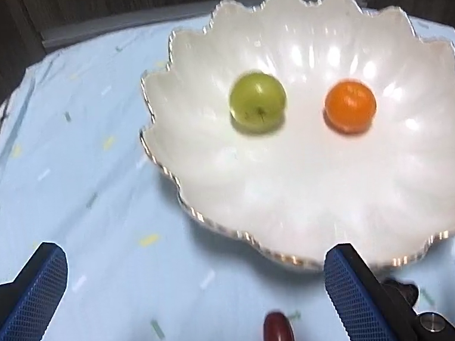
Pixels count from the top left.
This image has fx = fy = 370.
Question: If the arm must approach the big round orange mandarin seen at x=350, y=100 from the side without crossing over the green apple in the image, should it come from the right or left?
Answer: right

Question: Is it false or true that the green apple lies on the side of the big round orange mandarin seen at x=350, y=100 opposite the left?
Answer: false

